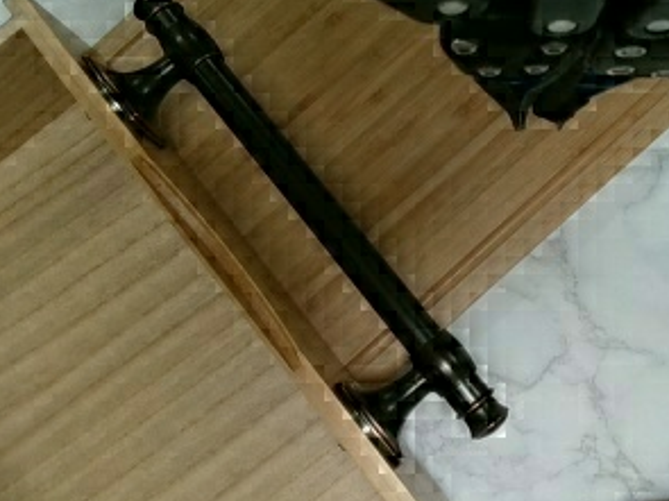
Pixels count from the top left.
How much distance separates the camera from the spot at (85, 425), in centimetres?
around 44.6 cm
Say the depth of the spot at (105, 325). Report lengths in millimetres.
around 449 mm
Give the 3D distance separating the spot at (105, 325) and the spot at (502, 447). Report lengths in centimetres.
around 25.7 cm
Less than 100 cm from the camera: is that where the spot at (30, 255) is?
yes
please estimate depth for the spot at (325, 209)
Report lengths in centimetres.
around 38.0 cm
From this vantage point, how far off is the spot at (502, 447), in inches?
around 16.8 in
